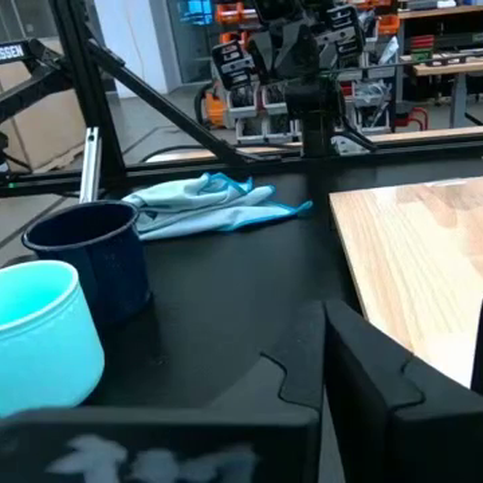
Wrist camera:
Looking at this image, is the navy mug near 108,239 placed to the right or the left of the turquoise mug near 15,326?
Answer: right
Down or up: in the picture, where is the turquoise mug near 15,326 compared with the navy mug near 108,239?
Answer: down
